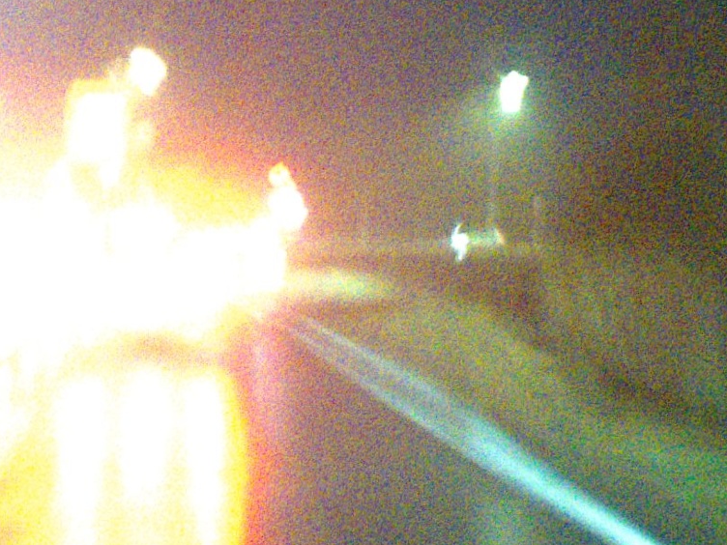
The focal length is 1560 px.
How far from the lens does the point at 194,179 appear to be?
222 feet

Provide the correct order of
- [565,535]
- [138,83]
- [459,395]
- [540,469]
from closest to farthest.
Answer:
[565,535], [540,469], [459,395], [138,83]

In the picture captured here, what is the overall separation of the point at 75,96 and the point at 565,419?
56.9 metres

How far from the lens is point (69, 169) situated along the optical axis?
2624 inches

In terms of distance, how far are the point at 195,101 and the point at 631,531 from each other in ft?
200

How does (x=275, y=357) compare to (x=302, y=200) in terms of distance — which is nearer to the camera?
(x=275, y=357)

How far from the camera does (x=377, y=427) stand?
37.3 ft

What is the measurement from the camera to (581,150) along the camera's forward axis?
22094mm

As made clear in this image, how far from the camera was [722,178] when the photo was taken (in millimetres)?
16958

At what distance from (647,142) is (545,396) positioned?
654cm

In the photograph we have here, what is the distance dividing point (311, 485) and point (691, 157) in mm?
10842

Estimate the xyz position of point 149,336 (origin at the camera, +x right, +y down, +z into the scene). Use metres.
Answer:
(-2.26, 0.65, 16.40)

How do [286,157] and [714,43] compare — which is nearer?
[714,43]

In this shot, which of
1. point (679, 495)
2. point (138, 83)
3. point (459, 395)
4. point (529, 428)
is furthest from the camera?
point (138, 83)

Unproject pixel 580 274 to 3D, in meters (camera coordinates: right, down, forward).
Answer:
(2.84, 0.02, 20.67)

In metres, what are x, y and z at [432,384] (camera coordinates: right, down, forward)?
(0.64, 0.99, 14.69)

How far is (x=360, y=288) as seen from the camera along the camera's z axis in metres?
32.1

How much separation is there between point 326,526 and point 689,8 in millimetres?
12692

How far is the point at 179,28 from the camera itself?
67.0 metres

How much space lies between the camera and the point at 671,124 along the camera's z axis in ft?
60.0

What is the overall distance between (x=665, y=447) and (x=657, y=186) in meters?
8.85

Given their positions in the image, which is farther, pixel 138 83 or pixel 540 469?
pixel 138 83

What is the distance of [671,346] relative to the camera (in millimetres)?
16830
